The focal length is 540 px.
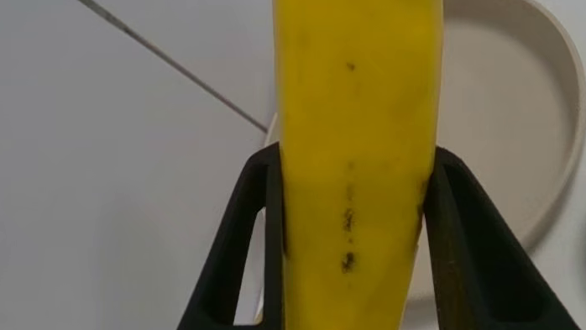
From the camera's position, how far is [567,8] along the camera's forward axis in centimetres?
32.3

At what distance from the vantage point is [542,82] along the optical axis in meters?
0.300

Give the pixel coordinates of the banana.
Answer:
(358,81)

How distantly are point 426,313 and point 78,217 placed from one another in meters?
0.215

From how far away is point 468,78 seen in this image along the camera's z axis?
33.1 centimetres

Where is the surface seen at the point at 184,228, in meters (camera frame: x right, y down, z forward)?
(-0.074, 0.044, 0.370)

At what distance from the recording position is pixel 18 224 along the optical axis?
1.023 ft

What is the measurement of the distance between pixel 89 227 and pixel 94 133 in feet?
0.189

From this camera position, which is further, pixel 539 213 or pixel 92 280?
pixel 92 280

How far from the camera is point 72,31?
32.9 centimetres

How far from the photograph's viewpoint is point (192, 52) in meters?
0.362

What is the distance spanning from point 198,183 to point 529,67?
0.222 meters

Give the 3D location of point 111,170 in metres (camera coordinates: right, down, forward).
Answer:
(-0.114, 0.003, 0.340)

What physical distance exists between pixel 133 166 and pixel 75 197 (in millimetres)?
40

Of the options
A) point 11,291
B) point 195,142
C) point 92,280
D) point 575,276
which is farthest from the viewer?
point 195,142

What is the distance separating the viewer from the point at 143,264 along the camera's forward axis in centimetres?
35.3

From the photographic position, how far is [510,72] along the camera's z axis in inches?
12.41

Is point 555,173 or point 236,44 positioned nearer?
point 555,173
